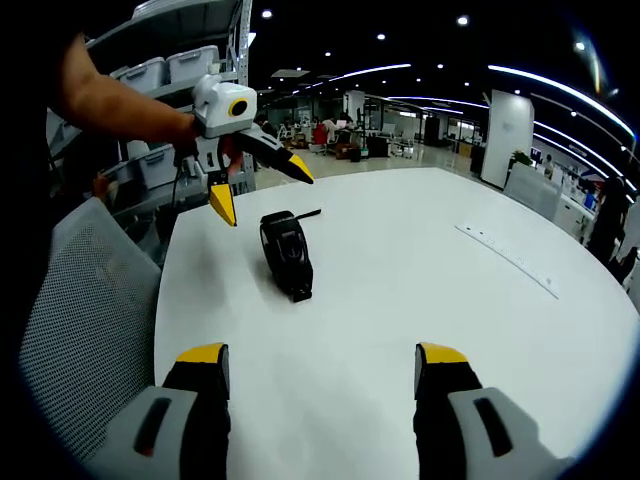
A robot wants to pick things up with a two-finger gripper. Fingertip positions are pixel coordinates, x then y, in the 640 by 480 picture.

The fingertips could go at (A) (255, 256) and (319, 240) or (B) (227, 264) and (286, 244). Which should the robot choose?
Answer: A

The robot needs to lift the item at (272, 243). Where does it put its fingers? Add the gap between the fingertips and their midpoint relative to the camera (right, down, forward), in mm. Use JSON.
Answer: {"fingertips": [[261, 250], [306, 236]], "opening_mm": 60, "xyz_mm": [-48, -5, 256]}

